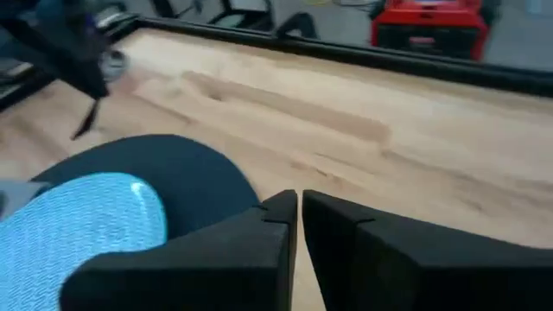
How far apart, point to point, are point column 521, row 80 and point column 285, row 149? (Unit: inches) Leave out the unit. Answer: 12
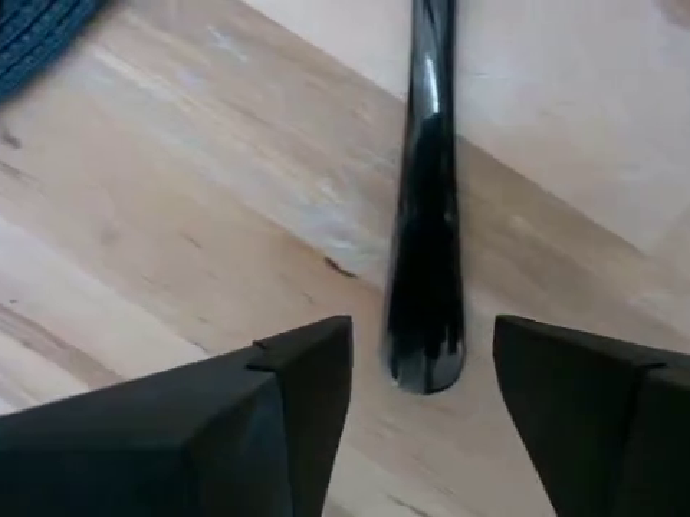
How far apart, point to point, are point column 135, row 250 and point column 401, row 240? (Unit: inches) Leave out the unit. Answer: 3
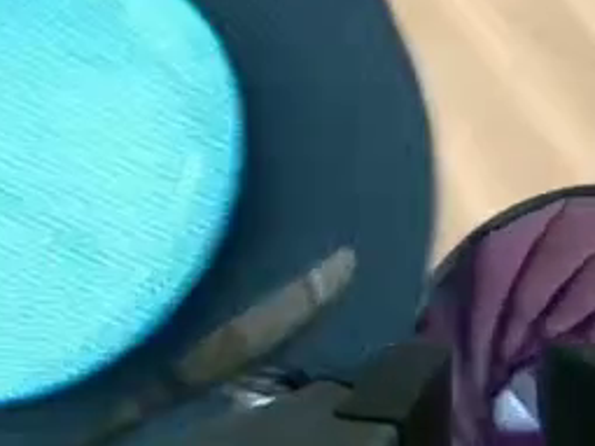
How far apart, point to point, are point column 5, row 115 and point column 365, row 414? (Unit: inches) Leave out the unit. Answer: 14
